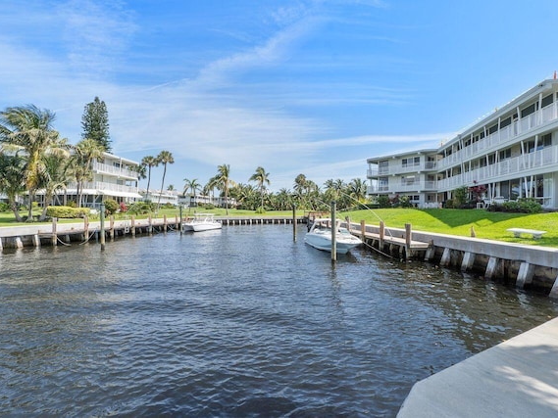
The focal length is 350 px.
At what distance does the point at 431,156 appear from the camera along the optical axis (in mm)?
54768

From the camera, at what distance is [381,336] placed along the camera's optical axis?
9840 millimetres

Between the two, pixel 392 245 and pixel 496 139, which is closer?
pixel 392 245

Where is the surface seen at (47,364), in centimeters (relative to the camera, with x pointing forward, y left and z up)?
(816, 544, -367)

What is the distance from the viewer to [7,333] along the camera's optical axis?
32.8 feet

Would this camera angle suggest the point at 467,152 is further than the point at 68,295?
Yes

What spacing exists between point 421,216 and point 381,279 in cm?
1984

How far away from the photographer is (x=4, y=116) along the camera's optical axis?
36.6 meters

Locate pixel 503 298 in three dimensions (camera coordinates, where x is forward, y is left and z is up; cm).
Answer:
(1323, -847, -337)

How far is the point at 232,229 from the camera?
5467 cm

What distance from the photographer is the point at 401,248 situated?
22807 mm

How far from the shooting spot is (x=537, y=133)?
25009 millimetres

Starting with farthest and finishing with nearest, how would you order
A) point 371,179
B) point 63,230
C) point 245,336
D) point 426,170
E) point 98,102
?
1. point 98,102
2. point 371,179
3. point 426,170
4. point 63,230
5. point 245,336

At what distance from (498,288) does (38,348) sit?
1649 centimetres

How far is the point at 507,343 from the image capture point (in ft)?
21.0

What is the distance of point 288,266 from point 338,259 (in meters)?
4.14

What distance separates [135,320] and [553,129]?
92.9ft

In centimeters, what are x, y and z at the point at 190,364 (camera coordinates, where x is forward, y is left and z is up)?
(816, 207, -366)

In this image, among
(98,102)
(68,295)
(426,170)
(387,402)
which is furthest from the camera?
(98,102)

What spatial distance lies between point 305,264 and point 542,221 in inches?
552

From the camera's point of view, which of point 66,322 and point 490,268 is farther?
point 490,268

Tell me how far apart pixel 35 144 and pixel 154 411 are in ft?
131

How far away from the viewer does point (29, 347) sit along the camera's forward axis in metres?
9.11
